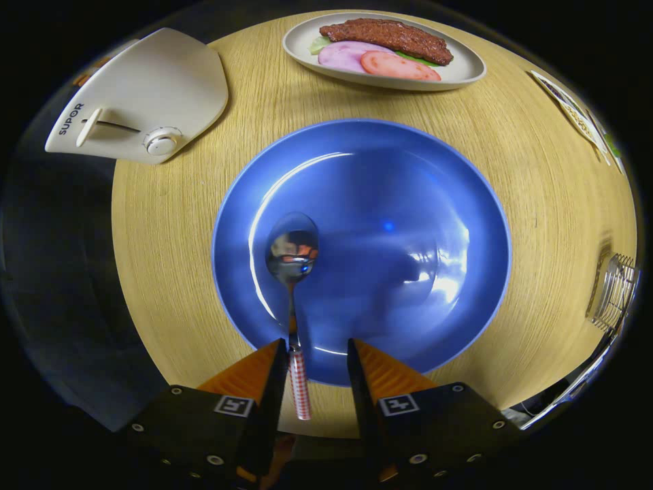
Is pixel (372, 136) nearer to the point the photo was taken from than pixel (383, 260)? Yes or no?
yes
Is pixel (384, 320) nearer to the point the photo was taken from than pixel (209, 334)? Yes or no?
yes
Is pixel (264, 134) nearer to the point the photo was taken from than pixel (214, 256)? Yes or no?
no
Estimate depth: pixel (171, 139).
Around 13 cm.
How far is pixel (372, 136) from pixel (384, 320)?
Roughly 15 cm in a straight line.
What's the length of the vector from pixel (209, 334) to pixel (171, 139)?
I get 22 cm.
